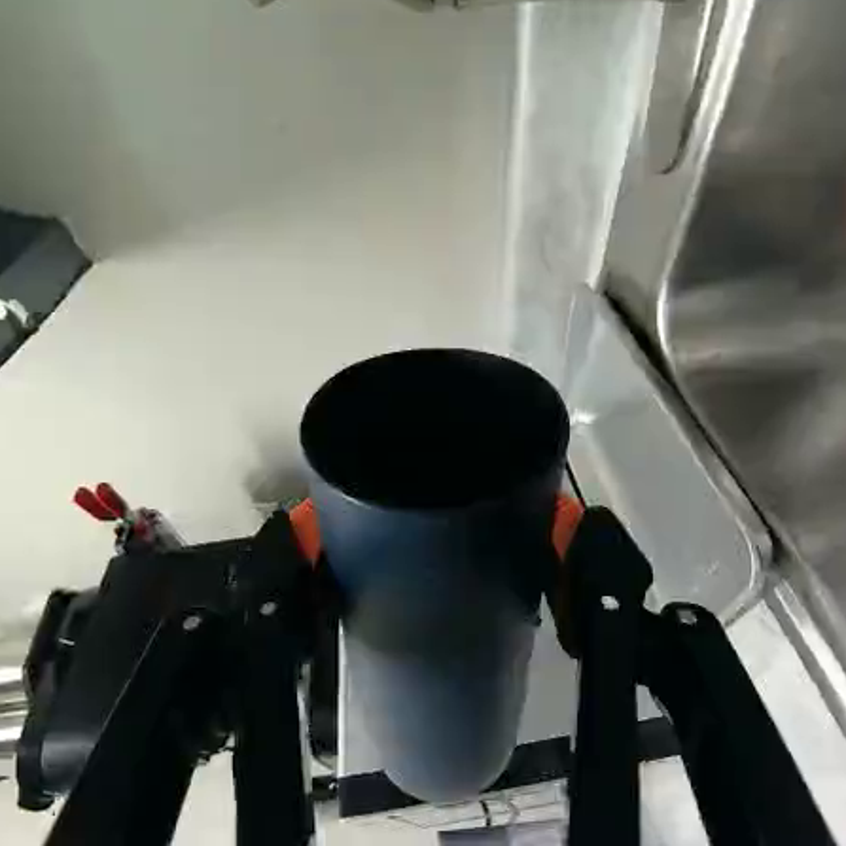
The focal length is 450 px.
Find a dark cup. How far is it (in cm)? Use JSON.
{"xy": [432, 447], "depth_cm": 15.9}
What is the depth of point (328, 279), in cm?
50.2
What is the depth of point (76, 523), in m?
0.757
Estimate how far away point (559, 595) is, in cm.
14.1
